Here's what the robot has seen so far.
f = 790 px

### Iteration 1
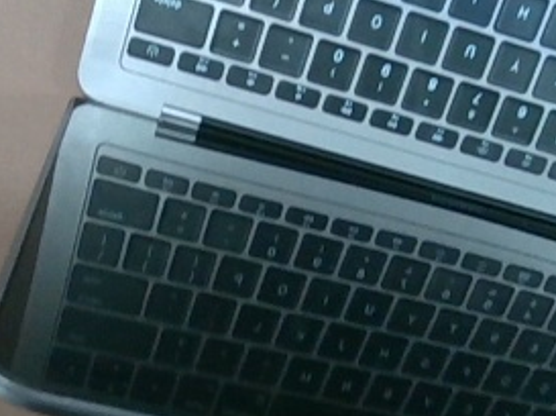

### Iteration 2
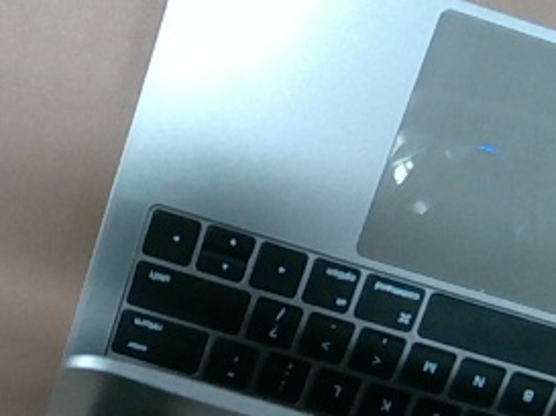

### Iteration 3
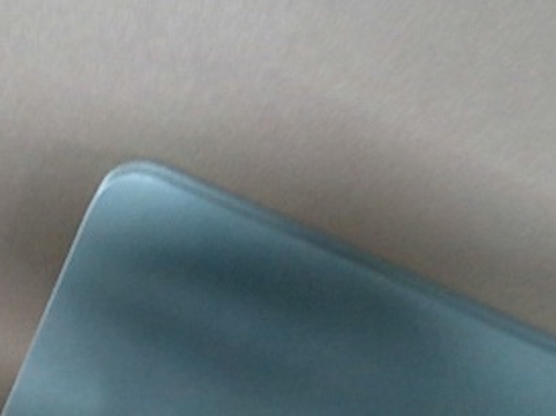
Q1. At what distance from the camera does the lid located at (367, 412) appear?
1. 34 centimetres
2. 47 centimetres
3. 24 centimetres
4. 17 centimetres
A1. 4

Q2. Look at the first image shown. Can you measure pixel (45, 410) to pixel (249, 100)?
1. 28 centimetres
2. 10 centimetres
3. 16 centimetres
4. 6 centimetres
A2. 3

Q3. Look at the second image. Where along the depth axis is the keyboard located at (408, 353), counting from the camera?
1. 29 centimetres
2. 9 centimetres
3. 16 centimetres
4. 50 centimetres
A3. 1

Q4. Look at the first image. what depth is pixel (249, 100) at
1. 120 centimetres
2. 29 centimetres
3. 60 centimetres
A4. 2

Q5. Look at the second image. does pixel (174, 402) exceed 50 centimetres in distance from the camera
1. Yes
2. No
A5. 2

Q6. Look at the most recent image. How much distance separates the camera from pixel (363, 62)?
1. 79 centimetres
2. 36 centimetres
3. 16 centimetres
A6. 3

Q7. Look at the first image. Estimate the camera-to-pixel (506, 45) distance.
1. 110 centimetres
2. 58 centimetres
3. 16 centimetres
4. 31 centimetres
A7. 4

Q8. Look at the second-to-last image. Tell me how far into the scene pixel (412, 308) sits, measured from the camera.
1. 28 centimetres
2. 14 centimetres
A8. 1

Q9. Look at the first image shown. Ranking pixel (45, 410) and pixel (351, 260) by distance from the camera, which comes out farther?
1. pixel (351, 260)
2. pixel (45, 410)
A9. 1

